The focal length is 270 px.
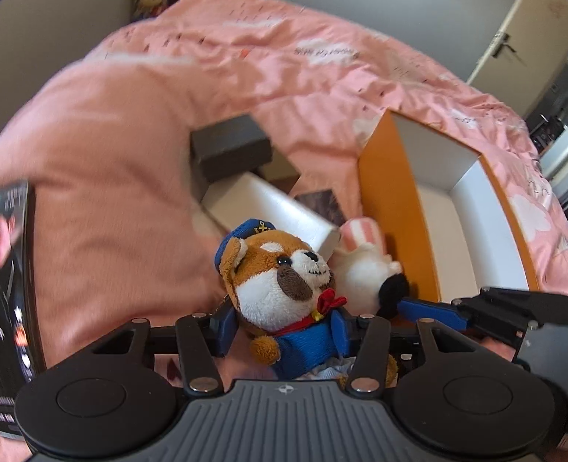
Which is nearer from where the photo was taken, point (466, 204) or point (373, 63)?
point (466, 204)

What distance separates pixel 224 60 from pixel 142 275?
15.68 inches

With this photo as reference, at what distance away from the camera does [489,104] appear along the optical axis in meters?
0.777

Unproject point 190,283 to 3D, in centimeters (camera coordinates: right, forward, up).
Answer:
(-6.8, 18.8, -3.7)

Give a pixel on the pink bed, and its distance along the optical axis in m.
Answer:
[100, 158], 0.158 m

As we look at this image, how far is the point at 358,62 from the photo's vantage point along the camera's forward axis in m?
0.555

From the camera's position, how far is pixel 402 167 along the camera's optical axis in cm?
27.9

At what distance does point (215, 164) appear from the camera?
0.242 m

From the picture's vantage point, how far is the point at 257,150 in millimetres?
255

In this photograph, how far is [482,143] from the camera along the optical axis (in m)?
0.470

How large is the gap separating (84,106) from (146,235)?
0.408 feet

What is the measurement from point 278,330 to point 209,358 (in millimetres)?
61

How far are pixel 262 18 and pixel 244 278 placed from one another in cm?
77.3

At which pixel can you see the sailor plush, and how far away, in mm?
[284, 287], 128 mm

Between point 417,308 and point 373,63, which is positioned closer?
point 417,308

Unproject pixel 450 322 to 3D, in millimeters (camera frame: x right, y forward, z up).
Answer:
(116, 157, -62)

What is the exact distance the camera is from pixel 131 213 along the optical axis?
0.552 feet

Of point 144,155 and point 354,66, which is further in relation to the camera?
point 354,66

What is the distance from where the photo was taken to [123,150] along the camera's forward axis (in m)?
0.178
